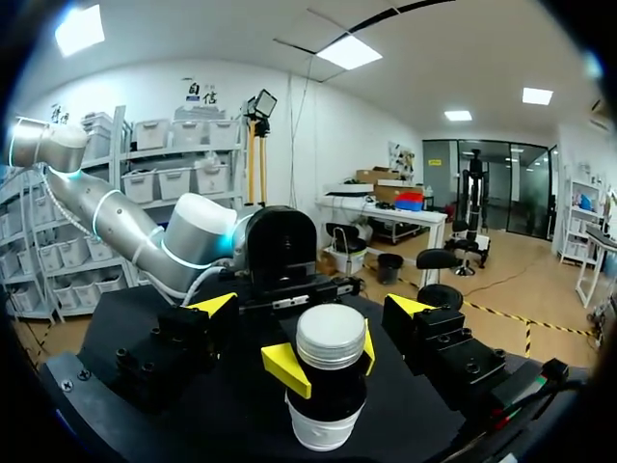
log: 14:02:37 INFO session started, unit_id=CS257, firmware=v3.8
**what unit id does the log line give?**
CS257

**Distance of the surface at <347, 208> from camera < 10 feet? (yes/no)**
yes

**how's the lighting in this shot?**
it's bright and even, coming from white ceiling panels.

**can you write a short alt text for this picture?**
a wide-angle view of a robotics workshop with a gripper around a white-lidded container and a silver robot arm on the left.

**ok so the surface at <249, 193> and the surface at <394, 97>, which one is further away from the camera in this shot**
It would be the surface at <394, 97>.

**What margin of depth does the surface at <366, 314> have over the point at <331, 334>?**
The surface at <366, 314> is farther by 1.0 feet.

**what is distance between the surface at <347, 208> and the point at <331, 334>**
The distance is about 7.0 feet.

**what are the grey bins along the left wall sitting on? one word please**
shelves

